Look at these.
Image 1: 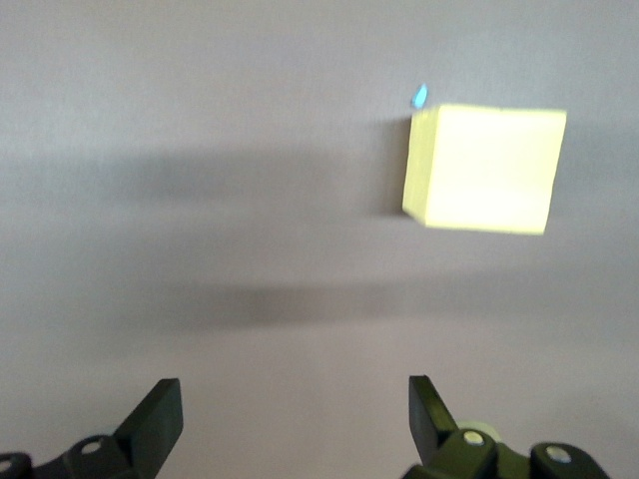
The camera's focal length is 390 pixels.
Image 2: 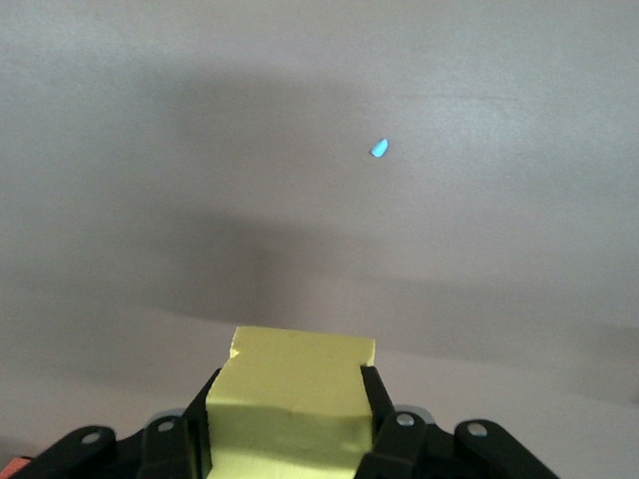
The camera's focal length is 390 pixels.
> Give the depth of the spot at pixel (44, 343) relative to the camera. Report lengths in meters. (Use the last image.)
It's about 0.313 meters away.
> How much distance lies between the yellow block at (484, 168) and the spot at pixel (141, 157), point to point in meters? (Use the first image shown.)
About 0.208 meters apart.
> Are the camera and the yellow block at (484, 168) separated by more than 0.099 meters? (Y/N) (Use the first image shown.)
Y
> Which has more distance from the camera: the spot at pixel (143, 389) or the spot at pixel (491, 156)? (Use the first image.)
The spot at pixel (143, 389) is deeper.
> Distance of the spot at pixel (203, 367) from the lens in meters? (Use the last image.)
Around 0.314 meters.
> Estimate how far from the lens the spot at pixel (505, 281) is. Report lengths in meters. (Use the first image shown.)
The camera is 0.266 meters from the spot at pixel (505, 281).
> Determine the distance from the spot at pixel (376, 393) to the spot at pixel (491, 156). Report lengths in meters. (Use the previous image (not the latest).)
Somewhere around 0.189 meters.
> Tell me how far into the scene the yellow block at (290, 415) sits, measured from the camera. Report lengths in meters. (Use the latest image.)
Roughly 0.122 meters from the viewpoint.
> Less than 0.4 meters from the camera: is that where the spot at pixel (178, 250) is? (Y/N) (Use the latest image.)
Y
